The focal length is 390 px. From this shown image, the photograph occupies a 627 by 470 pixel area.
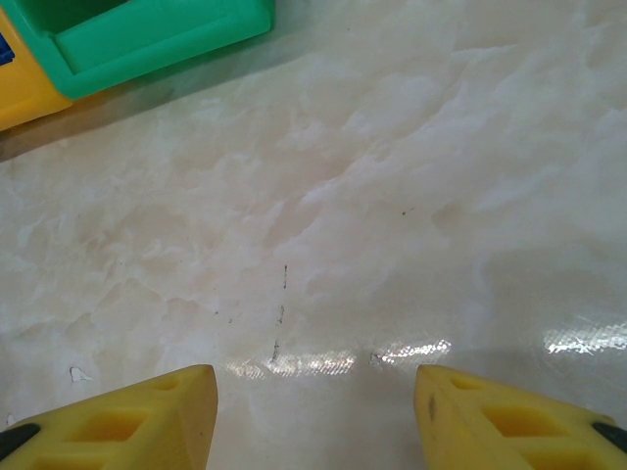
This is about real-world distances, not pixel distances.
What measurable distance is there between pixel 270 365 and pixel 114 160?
0.15 meters

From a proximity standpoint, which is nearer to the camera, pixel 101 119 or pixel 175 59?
pixel 175 59

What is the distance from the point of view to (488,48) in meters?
0.15

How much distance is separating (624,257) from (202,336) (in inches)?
6.16

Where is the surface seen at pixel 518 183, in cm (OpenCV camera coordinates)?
(7.0, -1.9, 13.2)

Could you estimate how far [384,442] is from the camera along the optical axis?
12.9 centimetres

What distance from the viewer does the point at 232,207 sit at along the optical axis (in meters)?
0.18

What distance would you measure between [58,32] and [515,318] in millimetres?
240

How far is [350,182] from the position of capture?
0.16 m

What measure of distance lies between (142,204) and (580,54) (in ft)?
0.66

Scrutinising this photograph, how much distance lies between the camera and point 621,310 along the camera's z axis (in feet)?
0.37

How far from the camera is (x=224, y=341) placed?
16.3 cm

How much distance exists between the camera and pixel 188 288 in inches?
6.98

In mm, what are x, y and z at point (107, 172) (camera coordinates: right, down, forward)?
(-119, -38, 220)

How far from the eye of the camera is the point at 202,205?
0.610 ft

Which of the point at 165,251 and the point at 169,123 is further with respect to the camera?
the point at 169,123

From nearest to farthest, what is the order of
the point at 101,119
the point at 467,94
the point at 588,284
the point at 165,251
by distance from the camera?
the point at 588,284 < the point at 467,94 < the point at 165,251 < the point at 101,119

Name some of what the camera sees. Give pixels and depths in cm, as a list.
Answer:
- green bin [157,39]: 17.3 cm
- orange-yellow bin [15,93]: 20.7 cm
